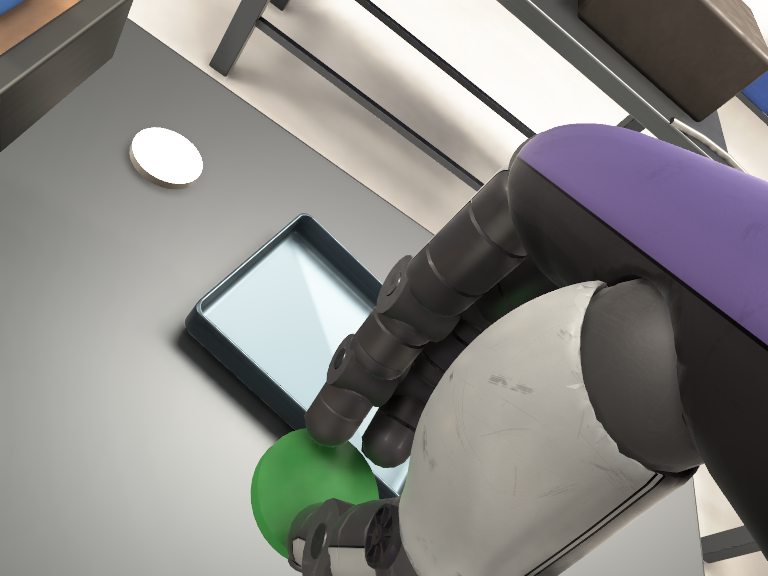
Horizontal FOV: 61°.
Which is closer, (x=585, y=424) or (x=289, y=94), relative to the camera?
(x=585, y=424)

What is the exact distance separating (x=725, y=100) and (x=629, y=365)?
181.7 centimetres

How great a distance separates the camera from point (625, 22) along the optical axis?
5.206ft

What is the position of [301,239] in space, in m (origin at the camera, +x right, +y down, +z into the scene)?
(-0.076, -0.045, 0.599)

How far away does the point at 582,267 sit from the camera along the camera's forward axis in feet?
0.499

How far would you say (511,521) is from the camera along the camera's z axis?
13.8 centimetres

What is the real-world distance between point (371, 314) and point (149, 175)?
337 mm

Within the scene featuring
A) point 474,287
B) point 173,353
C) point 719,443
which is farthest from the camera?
point 173,353

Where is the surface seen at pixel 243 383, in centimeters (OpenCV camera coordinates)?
(-10.6, 7.2, 49.3)

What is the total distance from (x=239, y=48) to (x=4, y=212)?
1.448 meters

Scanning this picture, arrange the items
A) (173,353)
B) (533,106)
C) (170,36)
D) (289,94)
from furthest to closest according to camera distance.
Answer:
(533,106) → (289,94) → (170,36) → (173,353)

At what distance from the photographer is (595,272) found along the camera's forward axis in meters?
0.146

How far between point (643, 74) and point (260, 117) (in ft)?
4.370

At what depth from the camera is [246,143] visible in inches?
24.76

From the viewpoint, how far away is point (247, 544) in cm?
43.3

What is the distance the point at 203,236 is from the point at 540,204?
0.414 metres

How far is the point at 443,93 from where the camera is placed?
99.10 inches

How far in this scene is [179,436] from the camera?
1.457 feet

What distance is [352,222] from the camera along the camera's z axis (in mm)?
657

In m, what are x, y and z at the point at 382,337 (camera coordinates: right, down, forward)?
(-0.001, 0.020, 0.268)

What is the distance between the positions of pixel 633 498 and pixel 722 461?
0.030 meters

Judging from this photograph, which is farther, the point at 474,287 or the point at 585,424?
the point at 474,287
